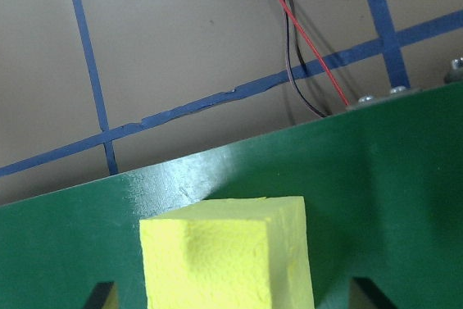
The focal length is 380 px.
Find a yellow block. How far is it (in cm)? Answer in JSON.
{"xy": [227, 270], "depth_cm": 14.3}
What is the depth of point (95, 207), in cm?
25.5
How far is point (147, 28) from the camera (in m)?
0.323
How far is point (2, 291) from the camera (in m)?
0.301
